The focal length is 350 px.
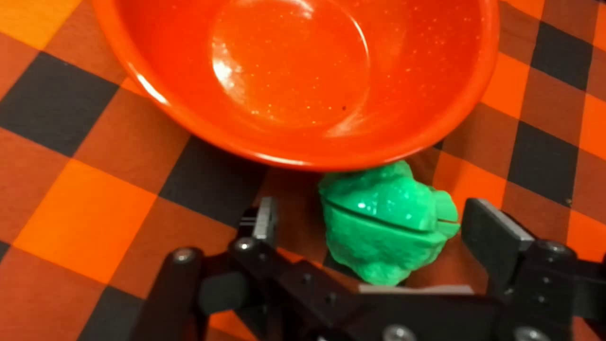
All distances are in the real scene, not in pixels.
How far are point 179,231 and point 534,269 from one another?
13.4 cm

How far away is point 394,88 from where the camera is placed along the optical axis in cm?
17.9

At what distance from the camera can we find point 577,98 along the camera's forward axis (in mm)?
218

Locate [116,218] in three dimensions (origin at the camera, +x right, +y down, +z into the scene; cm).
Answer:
(-8.2, 2.0, 15.3)

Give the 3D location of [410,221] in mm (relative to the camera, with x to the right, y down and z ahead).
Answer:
(37, 18, 122)

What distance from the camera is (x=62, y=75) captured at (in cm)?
16.7

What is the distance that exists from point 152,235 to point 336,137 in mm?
95

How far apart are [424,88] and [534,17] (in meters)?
0.136

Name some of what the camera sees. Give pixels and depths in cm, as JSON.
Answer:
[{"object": "broccoli", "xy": [384, 227], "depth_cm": 12.4}, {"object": "red bowl", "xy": [293, 71], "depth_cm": 18.6}]

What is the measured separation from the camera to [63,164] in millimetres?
155

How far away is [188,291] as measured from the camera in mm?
93

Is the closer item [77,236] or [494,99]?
[77,236]

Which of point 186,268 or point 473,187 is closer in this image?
point 186,268

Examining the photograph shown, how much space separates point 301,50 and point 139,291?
0.142 metres

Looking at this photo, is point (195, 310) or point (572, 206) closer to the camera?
point (195, 310)

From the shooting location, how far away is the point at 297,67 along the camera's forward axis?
187 millimetres

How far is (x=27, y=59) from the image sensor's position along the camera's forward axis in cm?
16.6

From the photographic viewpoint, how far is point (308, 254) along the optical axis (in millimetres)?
162
